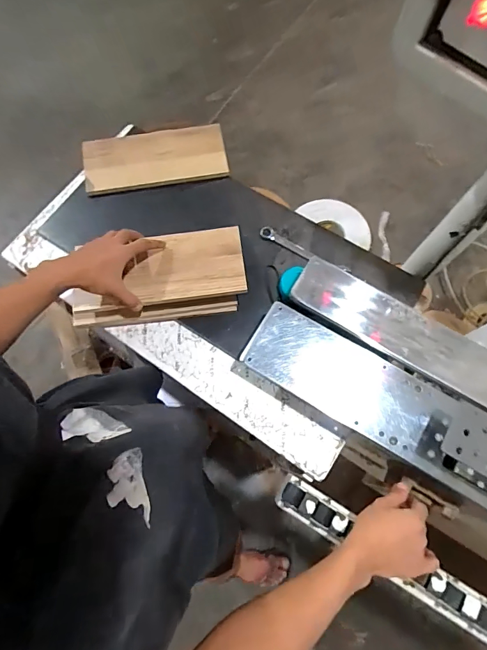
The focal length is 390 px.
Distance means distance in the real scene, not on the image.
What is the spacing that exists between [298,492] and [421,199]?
1.80 metres

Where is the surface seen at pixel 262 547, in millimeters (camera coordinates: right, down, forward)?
(69, 782, 1372)

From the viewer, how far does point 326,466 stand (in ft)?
2.20

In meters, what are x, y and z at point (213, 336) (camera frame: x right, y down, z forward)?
(-0.055, 0.022, 0.723)

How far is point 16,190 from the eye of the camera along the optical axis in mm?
1721

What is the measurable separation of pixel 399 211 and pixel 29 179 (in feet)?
5.78

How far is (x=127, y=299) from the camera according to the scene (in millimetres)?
611

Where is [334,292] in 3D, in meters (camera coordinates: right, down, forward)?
(0.153, -0.055, 0.654)

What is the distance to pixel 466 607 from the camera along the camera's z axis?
52.7 cm

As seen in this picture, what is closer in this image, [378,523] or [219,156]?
[378,523]

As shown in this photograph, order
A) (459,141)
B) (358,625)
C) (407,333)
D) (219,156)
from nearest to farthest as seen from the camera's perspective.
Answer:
(407,333) → (219,156) → (358,625) → (459,141)

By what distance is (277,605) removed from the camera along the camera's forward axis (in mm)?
438

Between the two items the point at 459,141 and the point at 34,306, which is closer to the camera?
the point at 34,306

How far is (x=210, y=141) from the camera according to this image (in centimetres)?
82.4

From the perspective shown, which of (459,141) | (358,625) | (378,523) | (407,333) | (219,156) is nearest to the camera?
(378,523)

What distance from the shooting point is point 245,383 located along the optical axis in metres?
0.71

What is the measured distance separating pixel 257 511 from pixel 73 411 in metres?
1.22

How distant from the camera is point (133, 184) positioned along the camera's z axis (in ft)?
2.64

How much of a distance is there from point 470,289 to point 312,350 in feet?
4.59

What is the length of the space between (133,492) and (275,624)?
0.703 feet

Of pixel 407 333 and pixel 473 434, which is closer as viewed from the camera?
pixel 473 434

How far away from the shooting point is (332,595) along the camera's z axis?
1.500 feet

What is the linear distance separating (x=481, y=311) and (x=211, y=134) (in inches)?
53.55
